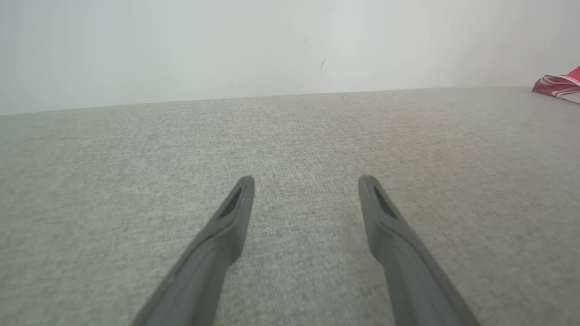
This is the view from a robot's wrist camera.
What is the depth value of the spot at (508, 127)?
21.1 centimeters

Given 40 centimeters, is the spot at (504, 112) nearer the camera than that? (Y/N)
Y

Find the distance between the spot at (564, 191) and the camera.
13.5 centimeters

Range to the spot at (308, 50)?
44.1 centimeters

